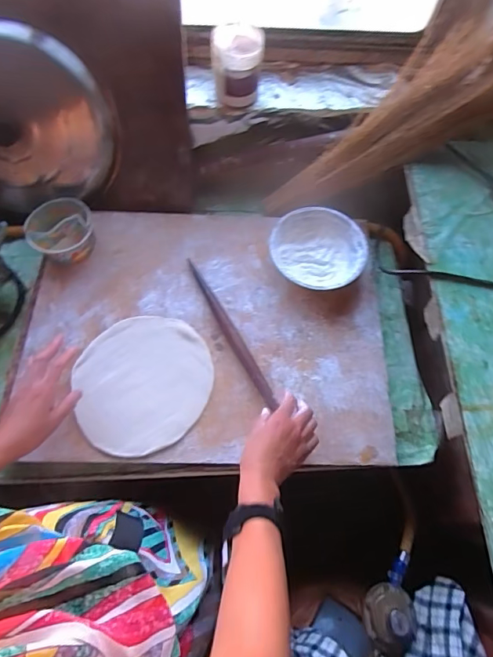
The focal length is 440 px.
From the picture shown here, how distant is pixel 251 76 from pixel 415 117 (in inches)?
11.36

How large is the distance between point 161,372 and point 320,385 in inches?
10.07

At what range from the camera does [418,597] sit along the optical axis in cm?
74.4

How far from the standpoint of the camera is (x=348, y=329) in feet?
2.46

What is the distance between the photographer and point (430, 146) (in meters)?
0.72

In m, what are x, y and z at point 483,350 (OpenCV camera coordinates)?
(0.345, 0.030, 0.632)

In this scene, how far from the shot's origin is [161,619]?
0.35 metres

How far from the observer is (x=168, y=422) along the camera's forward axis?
0.69m

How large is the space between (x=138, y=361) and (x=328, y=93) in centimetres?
59.6

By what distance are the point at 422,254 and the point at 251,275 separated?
293mm

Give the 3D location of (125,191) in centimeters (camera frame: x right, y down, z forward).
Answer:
(-23.4, -26.8, 83.3)

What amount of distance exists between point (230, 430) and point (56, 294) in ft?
1.25

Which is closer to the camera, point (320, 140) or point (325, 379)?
point (325, 379)

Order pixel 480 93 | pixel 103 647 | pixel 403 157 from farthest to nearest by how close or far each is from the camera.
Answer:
pixel 403 157 > pixel 480 93 > pixel 103 647

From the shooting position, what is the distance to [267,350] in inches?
28.95

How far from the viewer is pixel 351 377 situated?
2.367 ft

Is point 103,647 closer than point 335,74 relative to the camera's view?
Yes

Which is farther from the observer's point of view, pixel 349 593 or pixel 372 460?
pixel 349 593

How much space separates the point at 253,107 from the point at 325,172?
179 mm

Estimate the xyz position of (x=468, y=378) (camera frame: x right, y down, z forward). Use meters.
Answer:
(0.314, 0.068, 0.619)

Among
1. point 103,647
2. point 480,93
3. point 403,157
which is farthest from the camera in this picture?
point 403,157

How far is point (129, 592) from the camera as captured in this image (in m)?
0.34

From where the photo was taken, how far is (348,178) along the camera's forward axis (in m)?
0.79
